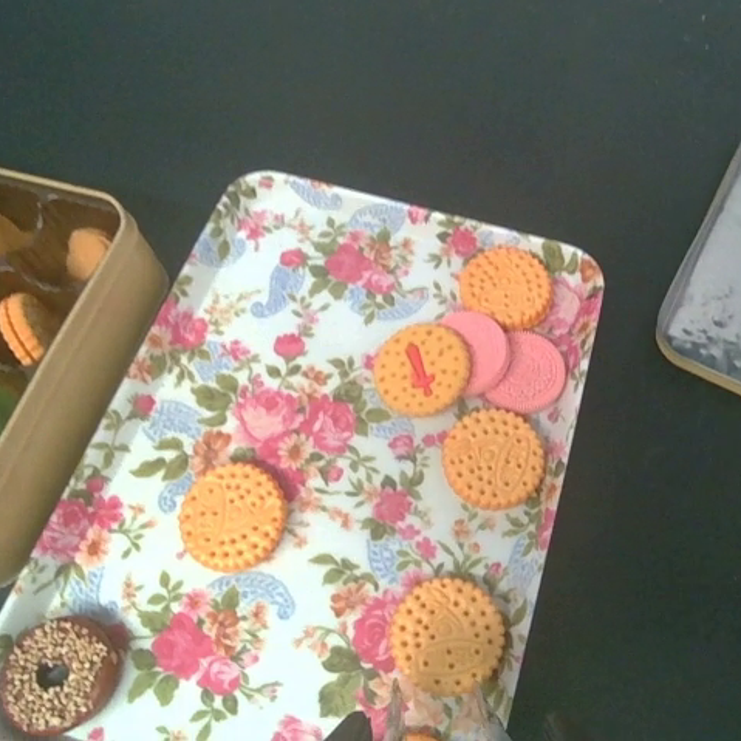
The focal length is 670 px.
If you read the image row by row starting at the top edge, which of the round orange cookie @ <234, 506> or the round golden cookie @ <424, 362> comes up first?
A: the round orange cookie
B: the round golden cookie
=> B: the round golden cookie
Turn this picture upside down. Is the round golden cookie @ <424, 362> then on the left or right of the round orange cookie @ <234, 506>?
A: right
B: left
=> B: left
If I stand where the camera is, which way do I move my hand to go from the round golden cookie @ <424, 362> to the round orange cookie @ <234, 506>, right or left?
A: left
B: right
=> A: left
